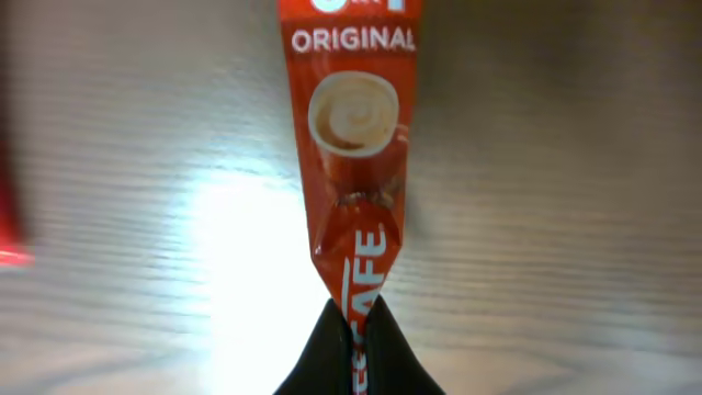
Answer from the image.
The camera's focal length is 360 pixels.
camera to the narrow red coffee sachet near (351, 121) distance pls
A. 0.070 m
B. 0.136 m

A. 0.070 m

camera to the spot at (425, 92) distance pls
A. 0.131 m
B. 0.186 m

A. 0.131 m

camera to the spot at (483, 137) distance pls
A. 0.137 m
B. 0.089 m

A. 0.137 m

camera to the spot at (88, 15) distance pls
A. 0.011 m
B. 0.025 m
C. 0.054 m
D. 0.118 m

D. 0.118 m

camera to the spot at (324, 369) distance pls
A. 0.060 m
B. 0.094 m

A. 0.060 m

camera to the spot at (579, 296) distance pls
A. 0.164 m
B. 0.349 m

A. 0.164 m

